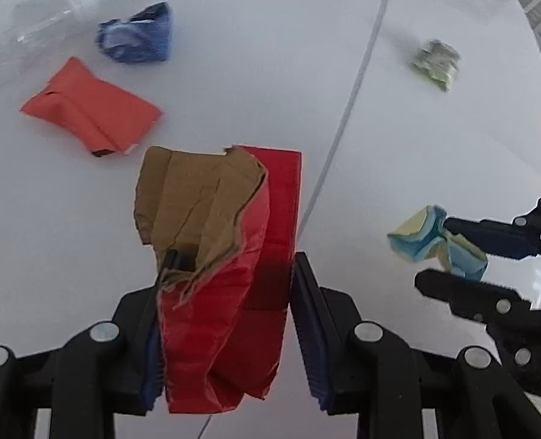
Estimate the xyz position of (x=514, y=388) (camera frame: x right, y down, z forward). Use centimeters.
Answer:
(5.3, 3.7, 6.0)

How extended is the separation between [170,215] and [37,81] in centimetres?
20.8

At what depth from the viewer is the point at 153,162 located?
94 mm

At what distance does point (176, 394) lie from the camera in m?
0.092

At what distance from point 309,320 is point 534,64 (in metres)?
0.437

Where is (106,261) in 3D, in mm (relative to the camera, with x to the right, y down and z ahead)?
(-97, 27, 203)

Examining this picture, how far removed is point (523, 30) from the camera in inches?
13.34

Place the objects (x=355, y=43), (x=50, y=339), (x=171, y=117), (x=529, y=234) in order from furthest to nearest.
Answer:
(x=355, y=43), (x=171, y=117), (x=50, y=339), (x=529, y=234)

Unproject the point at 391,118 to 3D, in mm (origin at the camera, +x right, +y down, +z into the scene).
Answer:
(93, -74, 262)

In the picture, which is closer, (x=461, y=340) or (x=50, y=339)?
(x=50, y=339)

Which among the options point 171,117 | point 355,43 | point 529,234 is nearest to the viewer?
point 529,234

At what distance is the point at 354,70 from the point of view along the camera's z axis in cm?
26.4

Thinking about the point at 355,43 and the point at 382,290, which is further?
the point at 355,43

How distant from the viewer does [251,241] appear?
8.7cm

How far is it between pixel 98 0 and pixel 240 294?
27.2 centimetres

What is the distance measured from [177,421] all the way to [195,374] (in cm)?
14.1

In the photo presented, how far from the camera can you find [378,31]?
278mm

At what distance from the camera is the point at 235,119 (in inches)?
9.29

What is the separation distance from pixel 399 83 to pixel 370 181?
0.092 meters

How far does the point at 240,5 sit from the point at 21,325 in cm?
28.1

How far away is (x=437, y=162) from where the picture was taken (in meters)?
0.264

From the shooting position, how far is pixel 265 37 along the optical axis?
0.253 meters

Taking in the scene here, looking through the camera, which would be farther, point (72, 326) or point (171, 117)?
point (171, 117)
